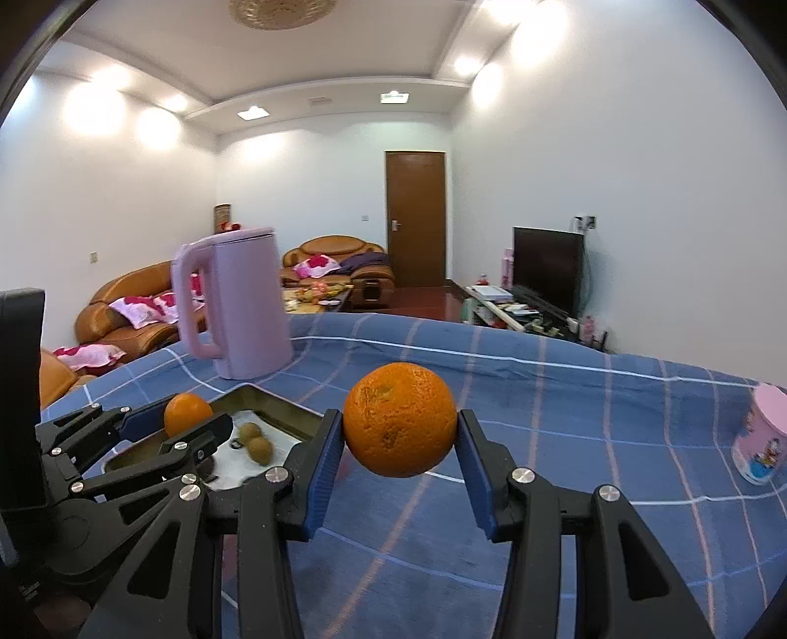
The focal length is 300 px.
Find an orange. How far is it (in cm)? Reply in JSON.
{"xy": [400, 411], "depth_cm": 10.2}
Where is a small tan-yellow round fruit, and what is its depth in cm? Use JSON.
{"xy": [260, 451], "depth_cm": 24.3}
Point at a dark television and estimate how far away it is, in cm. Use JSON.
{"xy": [547, 258], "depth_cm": 156.7}
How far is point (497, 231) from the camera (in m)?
2.652
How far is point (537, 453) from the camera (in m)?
0.255
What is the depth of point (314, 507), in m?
0.068
